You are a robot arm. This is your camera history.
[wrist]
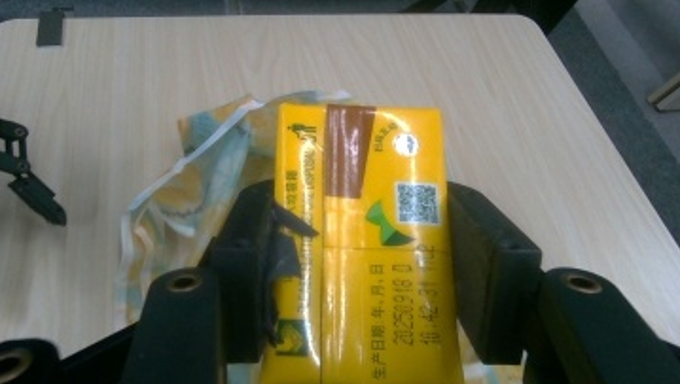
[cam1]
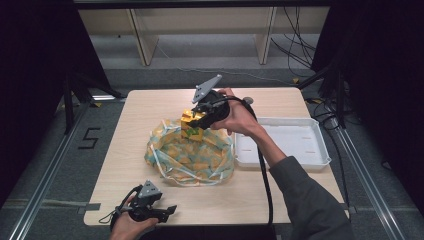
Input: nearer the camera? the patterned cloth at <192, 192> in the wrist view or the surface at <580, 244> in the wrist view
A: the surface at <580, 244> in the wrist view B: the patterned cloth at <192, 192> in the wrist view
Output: B: the patterned cloth at <192, 192> in the wrist view
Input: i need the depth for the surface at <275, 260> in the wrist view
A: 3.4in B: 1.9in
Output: A: 3.4in
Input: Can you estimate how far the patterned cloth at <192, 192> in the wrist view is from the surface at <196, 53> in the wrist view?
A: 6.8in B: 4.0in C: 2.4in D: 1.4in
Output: A: 6.8in
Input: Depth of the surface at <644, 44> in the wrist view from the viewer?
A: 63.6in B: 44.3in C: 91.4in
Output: A: 63.6in
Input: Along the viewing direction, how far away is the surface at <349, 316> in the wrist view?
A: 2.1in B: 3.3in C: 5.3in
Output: B: 3.3in
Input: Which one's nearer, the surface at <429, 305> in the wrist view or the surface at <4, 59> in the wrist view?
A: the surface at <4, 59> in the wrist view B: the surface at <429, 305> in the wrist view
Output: B: the surface at <429, 305> in the wrist view
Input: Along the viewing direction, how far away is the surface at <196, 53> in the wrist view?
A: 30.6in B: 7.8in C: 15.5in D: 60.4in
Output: C: 15.5in
